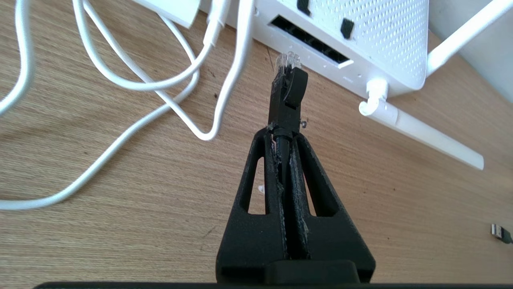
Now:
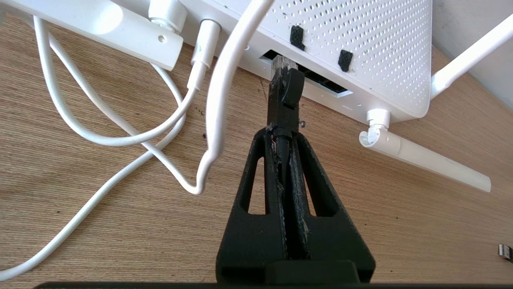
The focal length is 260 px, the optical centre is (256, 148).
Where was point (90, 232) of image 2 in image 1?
[113, 174]
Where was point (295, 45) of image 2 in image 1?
[302, 10]
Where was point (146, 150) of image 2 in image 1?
[164, 103]
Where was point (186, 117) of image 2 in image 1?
[199, 77]
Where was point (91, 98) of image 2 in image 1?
[119, 53]
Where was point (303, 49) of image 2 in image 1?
[309, 14]
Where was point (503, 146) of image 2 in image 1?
[498, 132]
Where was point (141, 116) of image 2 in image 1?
[159, 73]
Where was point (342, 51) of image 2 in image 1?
[344, 19]
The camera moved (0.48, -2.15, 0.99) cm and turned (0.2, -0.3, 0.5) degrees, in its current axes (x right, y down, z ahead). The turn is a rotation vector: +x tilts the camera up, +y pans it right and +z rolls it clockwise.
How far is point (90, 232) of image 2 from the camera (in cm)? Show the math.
Match in image 1: (113, 174)
Lens distortion: small
Without the rotation = (113, 174) rotated by (-0.2, 0.3, -0.5) degrees = (115, 176)
Parallax in y = 176 - 232 = -56 px
Pixels from centre = 176 - 148 = 28 px
Depth = (focal length * move down - pixels from centre * move ahead) / parallax = (260 * (-2.15) - 28 * 0.99) / (-56) = (-559 - 27.72) / (-56) = -586.72 / (-56) = 10.5 cm
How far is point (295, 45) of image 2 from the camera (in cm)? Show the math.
Match in image 1: (302, 10)
Lens distortion: small
Without the rotation = (302, 10) rotated by (-0.2, 0.3, -0.5) degrees = (302, 11)
Parallax in y = 11 - 45 = -34 px
Pixels from centre = 11 - 148 = -137 px
Depth = (focal length * move down - pixels from centre * move ahead) / parallax = (260 * (-2.15) - (-137) * 0.99) / (-34) = (-559 - (-135.63)) / (-34) = -423.37 / (-34) = 12.5 cm
